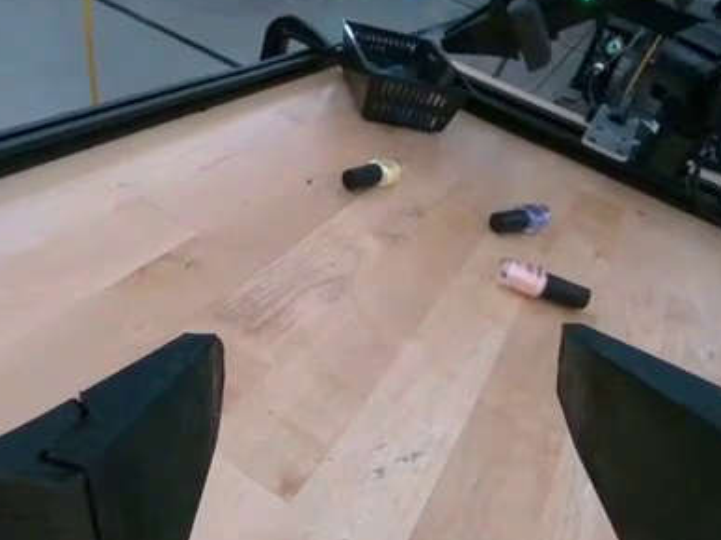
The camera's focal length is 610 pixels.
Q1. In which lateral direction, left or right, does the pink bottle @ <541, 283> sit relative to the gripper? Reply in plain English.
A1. For alignment with the pink bottle @ <541, 283>, the direction of travel is right.

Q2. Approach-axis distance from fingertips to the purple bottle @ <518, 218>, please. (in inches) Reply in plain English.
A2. Moving straight along its axis, the tool tip reaches the level of the purple bottle @ <518, 218> after 14.0 inches.

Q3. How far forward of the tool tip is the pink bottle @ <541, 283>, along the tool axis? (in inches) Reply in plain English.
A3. The pink bottle @ <541, 283> lies ahead of the gripper tips, along the gripper axis, by 10.8 inches.

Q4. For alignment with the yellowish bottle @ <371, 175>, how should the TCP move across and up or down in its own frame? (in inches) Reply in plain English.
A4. Aligning the claw with the yellowish bottle @ <371, 175> in the end effector's frame takes 0.7 inches to the right and 2.3 inches down.

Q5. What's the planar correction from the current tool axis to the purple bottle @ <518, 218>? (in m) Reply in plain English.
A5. The sideways and vertical offset from the gripper's axis to the purple bottle @ <518, 218> is 0.135 meters to the right and 0.091 meters down.

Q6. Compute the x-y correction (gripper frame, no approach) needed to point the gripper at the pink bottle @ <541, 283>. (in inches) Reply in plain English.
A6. The alignment correction needed for the pink bottle @ <541, 283> in the gripper's frame is 5.1 inches to the right and 4.4 inches down.

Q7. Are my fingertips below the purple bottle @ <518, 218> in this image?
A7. Yes.

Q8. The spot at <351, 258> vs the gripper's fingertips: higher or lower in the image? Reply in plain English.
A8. The spot at <351, 258> is higher in the image.

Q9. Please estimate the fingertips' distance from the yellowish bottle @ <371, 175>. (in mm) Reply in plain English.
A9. Measured at the fingertips, my distance to the yellowish bottle @ <371, 175> is 365 millimeters.

